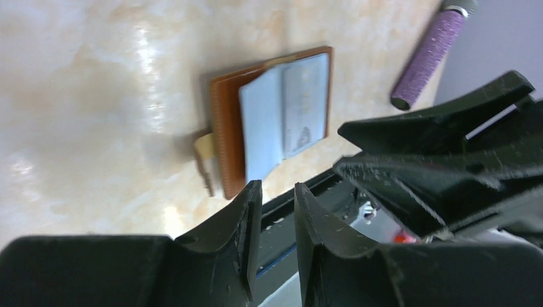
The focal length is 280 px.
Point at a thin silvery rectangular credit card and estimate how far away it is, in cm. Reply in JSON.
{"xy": [306, 71], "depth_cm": 26.2}
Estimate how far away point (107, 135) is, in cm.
16.1
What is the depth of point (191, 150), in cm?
20.9
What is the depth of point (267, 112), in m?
0.234
